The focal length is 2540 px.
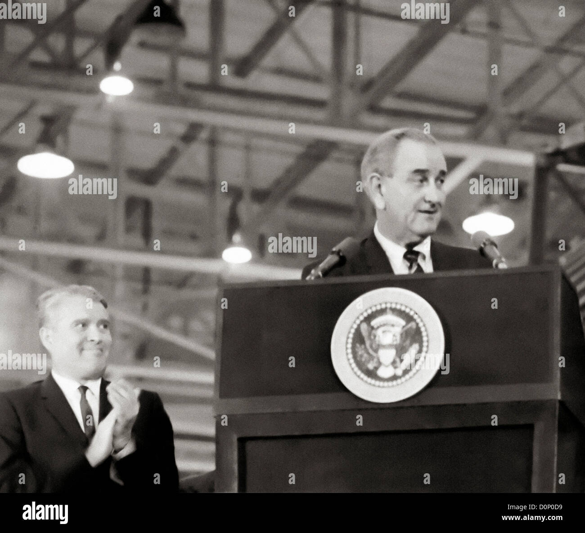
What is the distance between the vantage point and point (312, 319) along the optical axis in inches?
188

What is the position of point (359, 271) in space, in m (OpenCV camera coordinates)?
(0.14, 0.01, 5.24)

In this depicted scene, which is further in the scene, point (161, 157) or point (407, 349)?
point (161, 157)

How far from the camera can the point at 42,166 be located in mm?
13200

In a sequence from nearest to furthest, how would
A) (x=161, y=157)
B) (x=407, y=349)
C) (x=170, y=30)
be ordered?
(x=407, y=349)
(x=170, y=30)
(x=161, y=157)

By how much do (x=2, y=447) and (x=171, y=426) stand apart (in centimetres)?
39

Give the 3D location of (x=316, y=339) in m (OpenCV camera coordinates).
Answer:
(0.05, 0.14, 4.76)

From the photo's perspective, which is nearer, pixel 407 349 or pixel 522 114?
pixel 407 349

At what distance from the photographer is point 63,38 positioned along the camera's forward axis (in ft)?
48.5

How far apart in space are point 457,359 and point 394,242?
71 cm

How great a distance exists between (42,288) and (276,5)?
326 centimetres

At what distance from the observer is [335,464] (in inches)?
186

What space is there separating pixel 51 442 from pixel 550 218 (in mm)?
11771

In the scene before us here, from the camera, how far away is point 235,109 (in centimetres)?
1319

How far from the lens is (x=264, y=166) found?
56.4ft

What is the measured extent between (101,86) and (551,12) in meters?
2.84

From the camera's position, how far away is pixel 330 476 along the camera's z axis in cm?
473

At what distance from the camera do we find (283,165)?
17162mm

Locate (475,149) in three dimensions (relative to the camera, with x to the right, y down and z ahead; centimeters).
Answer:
(95, -61, 1319)

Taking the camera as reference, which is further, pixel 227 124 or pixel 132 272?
pixel 132 272

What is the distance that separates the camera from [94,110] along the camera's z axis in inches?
596

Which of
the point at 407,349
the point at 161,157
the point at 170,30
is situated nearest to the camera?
the point at 407,349

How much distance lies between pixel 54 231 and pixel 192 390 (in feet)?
9.69
